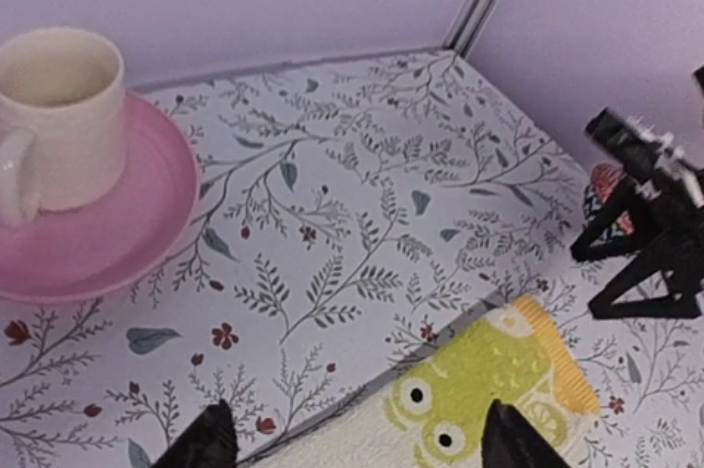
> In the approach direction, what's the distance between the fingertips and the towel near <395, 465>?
98 millimeters.
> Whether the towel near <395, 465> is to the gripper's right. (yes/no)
Yes.
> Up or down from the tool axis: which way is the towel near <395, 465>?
Down.
